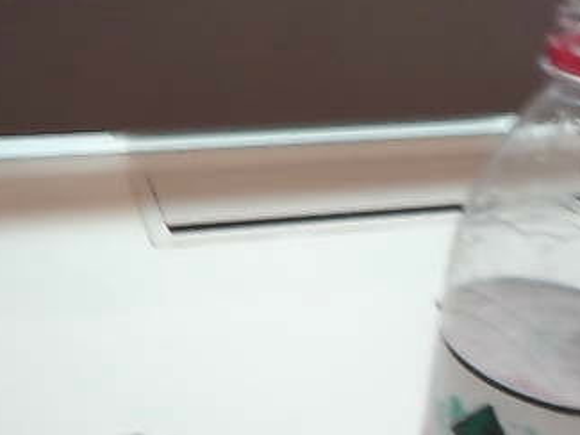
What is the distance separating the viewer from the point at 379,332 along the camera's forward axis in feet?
1.512

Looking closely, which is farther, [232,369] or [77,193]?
[77,193]

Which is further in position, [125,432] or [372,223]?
[372,223]

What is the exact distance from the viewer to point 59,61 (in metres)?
0.583

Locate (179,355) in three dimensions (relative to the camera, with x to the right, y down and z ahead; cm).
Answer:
(-5.8, 7.2, 42.6)

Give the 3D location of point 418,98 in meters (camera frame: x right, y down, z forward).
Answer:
(0.110, -0.102, 0.700)

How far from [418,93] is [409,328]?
0.947 ft

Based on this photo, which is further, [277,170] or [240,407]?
[277,170]

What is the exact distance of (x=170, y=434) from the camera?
374mm

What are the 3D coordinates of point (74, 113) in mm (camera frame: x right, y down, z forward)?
(-166, -80, 609)

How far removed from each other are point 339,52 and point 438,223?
165 mm

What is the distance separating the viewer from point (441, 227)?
1.903ft

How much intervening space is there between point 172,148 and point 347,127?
0.151 metres

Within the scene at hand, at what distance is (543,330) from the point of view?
0.710 ft

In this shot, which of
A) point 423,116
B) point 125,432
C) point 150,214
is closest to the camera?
point 125,432

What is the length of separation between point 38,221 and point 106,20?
15.6cm

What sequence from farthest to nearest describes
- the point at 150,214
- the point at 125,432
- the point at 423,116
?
the point at 423,116 > the point at 150,214 > the point at 125,432

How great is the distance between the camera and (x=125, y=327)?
443 millimetres

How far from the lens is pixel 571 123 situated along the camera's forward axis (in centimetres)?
20.7

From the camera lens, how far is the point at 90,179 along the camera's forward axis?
60.2cm

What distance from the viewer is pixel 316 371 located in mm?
425

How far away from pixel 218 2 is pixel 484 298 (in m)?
0.425

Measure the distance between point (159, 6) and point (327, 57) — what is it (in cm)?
14.6
